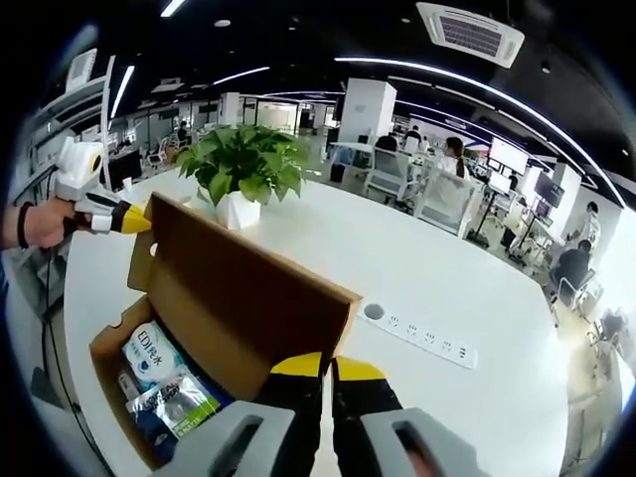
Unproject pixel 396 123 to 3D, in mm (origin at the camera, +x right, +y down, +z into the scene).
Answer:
(2146, -4141, 5298)

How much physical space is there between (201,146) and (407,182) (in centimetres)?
228.9

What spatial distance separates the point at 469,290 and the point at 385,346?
0.345m

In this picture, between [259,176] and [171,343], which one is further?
[259,176]

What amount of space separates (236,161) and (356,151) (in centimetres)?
402.2

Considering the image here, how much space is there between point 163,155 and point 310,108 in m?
4.368

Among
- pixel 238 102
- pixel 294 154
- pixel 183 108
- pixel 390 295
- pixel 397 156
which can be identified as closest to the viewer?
pixel 390 295

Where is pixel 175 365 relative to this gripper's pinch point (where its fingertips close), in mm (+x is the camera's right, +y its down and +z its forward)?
(-210, 87, 66)

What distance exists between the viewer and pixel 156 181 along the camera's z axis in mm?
915

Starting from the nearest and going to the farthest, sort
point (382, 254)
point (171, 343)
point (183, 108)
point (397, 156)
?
point (171, 343), point (382, 254), point (397, 156), point (183, 108)

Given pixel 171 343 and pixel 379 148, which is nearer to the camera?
pixel 171 343

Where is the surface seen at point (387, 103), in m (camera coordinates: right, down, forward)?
(1.487, -3.788, 4.009)

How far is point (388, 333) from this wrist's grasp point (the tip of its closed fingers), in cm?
27.1

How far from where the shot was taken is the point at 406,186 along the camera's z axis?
2.182 meters

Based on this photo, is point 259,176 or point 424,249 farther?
point 424,249

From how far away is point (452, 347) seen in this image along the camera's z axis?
34.1 centimetres

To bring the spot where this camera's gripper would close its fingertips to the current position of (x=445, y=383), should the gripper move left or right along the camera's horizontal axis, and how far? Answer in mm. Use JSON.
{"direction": "right", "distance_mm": 199}

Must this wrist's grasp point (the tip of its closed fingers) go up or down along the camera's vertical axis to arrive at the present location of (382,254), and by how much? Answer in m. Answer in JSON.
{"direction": "up", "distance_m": 0.061}

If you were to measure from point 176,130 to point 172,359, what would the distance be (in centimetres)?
663.2

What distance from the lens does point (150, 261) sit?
22.0cm

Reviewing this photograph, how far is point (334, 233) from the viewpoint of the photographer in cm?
62.9

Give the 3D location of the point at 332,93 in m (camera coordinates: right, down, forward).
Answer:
(0.158, -4.704, 4.697)

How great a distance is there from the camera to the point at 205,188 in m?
0.472

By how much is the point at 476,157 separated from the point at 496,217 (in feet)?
7.084

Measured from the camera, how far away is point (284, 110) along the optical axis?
5.302 m

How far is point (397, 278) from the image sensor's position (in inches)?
19.58

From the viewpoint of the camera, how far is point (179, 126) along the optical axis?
156.12 inches
